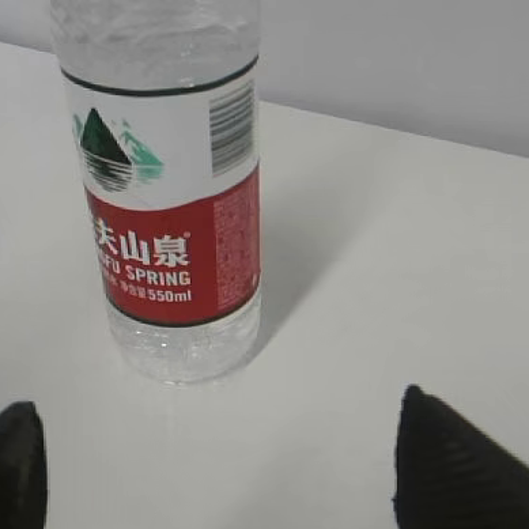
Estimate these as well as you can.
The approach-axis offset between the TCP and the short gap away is 4 inches.
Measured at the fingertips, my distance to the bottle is 5 inches.
